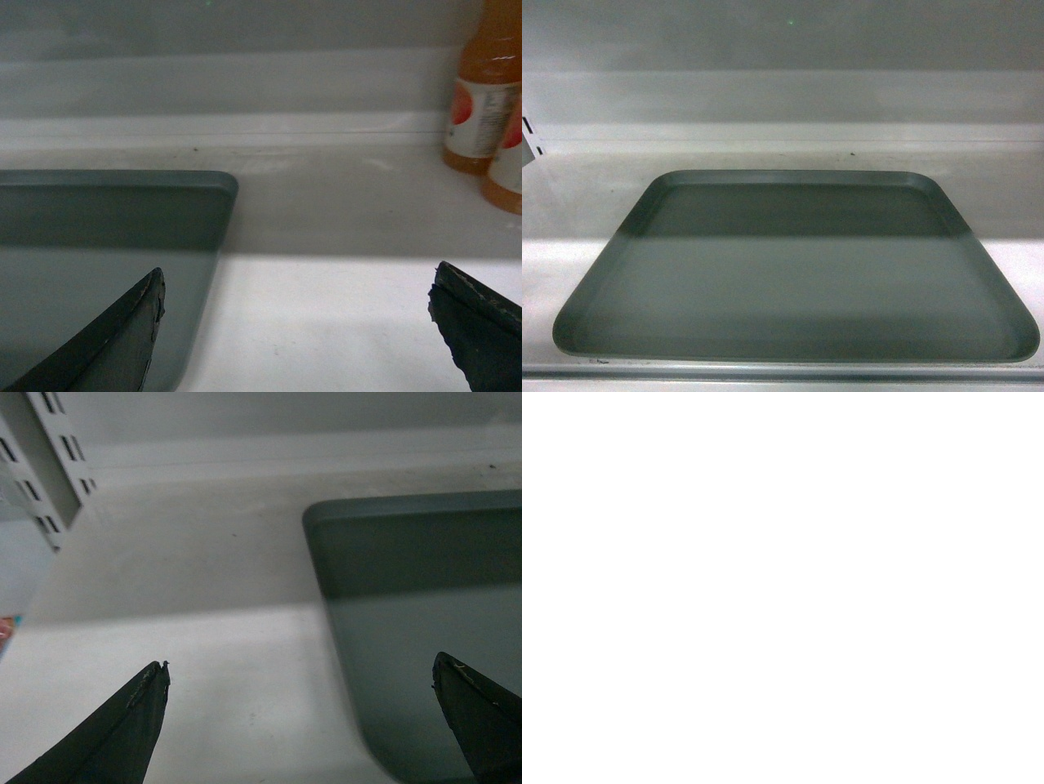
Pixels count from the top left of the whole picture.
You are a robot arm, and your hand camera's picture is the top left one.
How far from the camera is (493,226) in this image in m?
0.306

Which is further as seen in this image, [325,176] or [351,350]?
[325,176]

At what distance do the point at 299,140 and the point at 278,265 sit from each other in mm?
224

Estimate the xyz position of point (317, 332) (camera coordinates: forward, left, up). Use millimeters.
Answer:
(229, -35, -92)

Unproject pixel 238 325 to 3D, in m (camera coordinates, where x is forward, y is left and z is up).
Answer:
(0.237, 0.021, -0.090)

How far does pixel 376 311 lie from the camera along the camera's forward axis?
23.9 centimetres

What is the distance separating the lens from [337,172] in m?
0.398

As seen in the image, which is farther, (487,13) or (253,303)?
(487,13)

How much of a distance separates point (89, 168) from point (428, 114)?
17.83 inches

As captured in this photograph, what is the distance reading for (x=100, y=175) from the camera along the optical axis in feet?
1.304

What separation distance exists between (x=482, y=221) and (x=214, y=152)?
1.061 ft

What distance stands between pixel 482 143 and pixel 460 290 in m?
0.323

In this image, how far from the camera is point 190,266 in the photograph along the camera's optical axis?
0.280 meters

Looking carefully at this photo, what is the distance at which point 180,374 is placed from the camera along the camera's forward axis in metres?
0.208

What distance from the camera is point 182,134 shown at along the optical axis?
46.2 cm

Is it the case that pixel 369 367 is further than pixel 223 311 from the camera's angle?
No

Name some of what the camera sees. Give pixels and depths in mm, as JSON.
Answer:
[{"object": "shelf", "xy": [343, 212], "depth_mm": 337}]

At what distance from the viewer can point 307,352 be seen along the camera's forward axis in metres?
0.218
